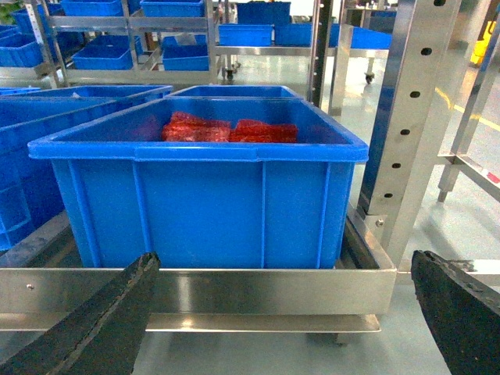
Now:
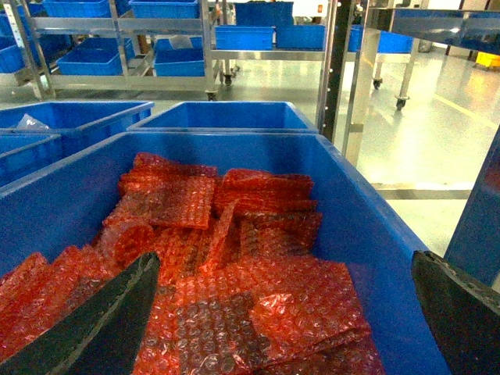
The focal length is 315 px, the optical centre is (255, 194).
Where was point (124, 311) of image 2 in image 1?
on the gripper
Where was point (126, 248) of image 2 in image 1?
hidden
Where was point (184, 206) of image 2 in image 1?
[210, 140]
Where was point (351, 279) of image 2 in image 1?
hidden
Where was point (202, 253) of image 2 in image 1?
hidden
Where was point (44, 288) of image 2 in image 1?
hidden
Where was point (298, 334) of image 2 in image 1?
hidden
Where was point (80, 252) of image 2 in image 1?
hidden
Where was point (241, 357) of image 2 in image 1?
hidden
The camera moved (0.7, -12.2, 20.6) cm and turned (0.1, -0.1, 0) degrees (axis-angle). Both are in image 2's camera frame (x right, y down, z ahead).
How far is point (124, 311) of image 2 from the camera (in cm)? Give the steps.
In image 1: it moves with the camera, so can't triangulate
Depth ≈ 7.8 cm
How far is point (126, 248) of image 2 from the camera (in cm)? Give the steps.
In image 1: hidden, so can't triangulate
Depth ≈ 33.4 cm
